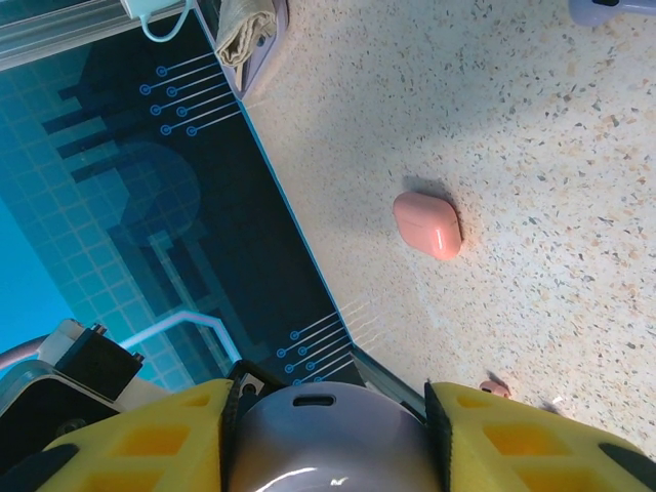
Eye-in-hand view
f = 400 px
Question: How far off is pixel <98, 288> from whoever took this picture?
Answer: 68.7 centimeters

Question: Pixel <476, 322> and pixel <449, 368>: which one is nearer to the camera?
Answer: Pixel <476, 322>

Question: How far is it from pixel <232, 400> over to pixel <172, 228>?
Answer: 68.9 centimeters

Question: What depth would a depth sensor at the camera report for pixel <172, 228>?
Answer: 71.6 centimeters

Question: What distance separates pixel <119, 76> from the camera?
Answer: 67.5 centimeters

